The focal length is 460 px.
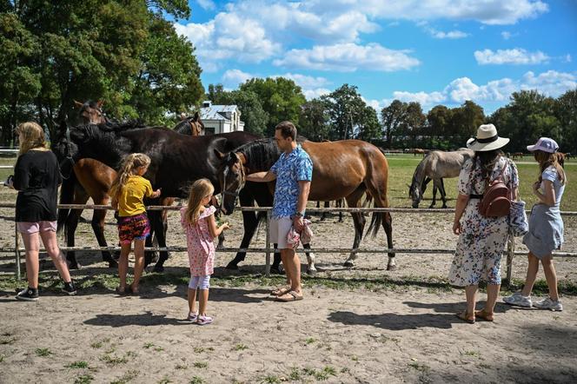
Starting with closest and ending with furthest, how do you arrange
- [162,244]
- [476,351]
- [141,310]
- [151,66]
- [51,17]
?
[476,351] → [141,310] → [162,244] → [51,17] → [151,66]

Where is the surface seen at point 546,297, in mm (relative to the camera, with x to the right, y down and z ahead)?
(3195, 1309, 5676)

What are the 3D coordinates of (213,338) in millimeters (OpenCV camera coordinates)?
(-698, 1360, 4250)

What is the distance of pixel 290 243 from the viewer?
16.6ft

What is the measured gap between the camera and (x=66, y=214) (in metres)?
7.02

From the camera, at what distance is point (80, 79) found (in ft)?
89.7

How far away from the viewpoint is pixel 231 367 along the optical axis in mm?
3662

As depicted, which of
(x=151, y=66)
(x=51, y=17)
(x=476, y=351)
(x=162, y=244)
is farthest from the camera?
(x=151, y=66)

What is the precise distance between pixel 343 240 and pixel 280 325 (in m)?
4.72

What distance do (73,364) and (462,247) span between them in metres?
3.71

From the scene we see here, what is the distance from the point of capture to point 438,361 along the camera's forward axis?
152 inches

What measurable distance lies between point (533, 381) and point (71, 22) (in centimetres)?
3015

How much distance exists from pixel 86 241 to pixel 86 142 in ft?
9.49

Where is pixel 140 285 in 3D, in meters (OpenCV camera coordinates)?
(-1.93, 1.22, 5.97)

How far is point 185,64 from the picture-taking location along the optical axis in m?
37.3

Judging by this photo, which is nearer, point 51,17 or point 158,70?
point 51,17

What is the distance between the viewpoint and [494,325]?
15.5 feet

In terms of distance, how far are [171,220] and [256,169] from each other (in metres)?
5.59

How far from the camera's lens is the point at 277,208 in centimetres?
516

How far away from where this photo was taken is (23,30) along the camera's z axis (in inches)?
977

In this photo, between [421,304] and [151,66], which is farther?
[151,66]

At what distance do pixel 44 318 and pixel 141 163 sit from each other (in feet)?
6.27

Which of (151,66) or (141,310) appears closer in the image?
(141,310)
